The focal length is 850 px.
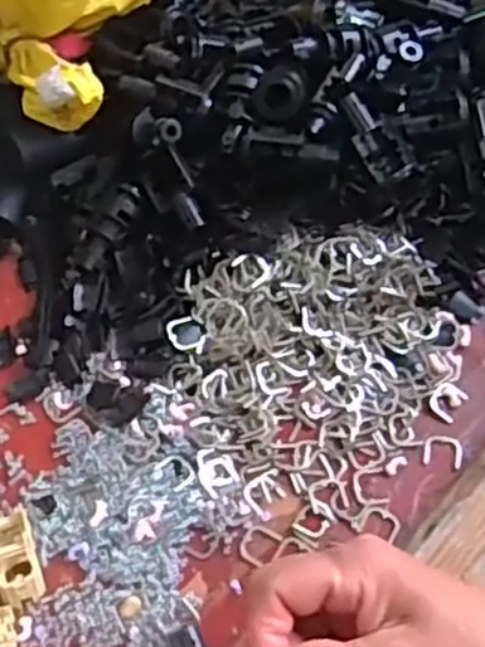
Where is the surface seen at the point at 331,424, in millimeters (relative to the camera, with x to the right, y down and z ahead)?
(48, 54, 455)

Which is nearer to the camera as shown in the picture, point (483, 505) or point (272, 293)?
point (483, 505)

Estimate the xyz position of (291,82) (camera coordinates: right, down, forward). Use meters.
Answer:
(0.027, -0.131, 0.458)

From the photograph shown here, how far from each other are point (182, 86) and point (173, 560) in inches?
10.07

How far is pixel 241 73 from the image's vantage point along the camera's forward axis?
0.473 metres

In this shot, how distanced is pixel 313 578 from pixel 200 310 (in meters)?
0.182

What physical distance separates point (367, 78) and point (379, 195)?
6.8 cm

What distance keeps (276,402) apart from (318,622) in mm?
134

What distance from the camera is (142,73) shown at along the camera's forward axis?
1.561 feet

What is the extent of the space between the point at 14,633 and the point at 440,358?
262 millimetres

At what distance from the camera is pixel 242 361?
46.2 cm

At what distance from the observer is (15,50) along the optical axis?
1.564 ft

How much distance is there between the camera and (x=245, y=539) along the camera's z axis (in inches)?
17.06

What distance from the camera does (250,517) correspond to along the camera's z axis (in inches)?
17.17

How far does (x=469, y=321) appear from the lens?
1.566 ft

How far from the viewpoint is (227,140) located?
465mm

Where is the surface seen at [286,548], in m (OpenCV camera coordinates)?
(0.022, 0.113, 0.429)

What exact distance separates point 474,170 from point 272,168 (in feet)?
0.371

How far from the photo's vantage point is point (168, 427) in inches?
17.79
